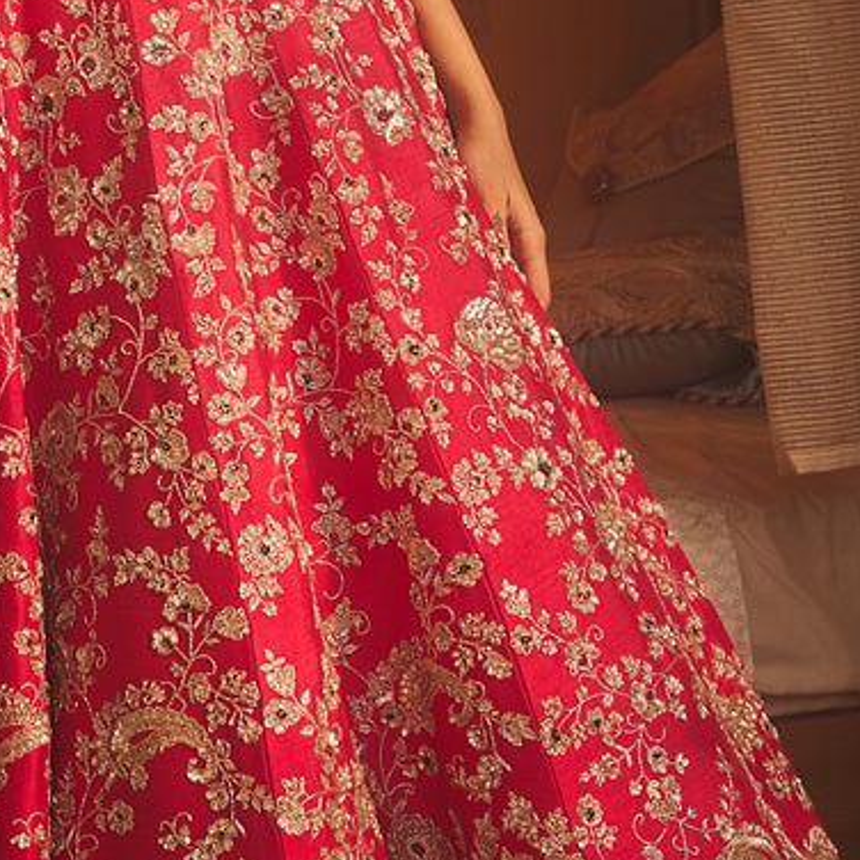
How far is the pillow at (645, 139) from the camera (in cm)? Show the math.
Edges: (709, 32), (709, 228)
Actual size ≈ 28.2 cm
Apparent size = 228 - 32 = 196 px
Focal length ≈ 2800 px
Depth = focal length * actual size / apparent size = 2800 * 28.2 / 196 = 402.9 cm
